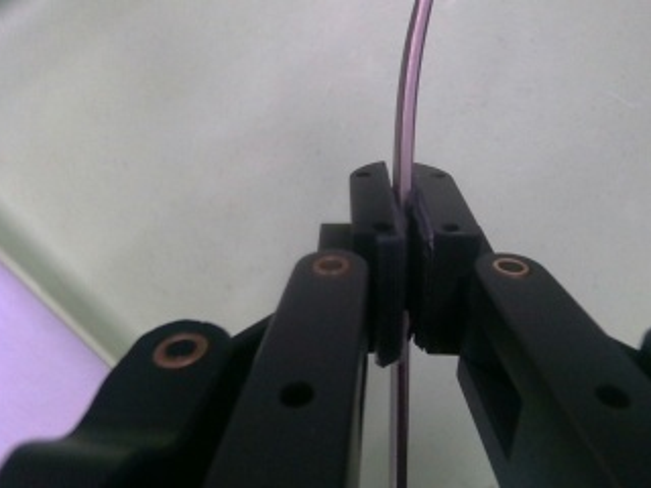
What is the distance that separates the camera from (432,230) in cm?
8.2

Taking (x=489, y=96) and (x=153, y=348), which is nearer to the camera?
(x=153, y=348)

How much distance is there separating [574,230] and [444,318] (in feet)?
0.345

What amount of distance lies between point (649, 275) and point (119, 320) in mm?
193

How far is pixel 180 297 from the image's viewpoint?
0.149m

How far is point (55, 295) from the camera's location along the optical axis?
0.463 feet

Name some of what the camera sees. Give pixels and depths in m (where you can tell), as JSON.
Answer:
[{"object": "handle", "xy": [413, 82]}, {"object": "tray", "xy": [595, 123], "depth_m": 0.166}]

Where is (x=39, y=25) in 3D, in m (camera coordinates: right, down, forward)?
(-0.094, -0.073, 0.155)

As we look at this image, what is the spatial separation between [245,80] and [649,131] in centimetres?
16.1

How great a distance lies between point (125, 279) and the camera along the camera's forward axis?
5.86 inches

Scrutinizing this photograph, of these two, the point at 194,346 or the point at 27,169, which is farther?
the point at 27,169

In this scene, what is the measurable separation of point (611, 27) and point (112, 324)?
219 millimetres

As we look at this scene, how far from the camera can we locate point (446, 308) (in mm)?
86

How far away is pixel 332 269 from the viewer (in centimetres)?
8.1

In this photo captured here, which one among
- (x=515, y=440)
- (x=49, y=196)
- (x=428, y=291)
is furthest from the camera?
(x=49, y=196)

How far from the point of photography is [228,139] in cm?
15.6

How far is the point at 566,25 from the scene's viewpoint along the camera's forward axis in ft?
0.556

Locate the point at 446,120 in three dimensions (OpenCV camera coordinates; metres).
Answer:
(0.045, -0.046, 0.162)
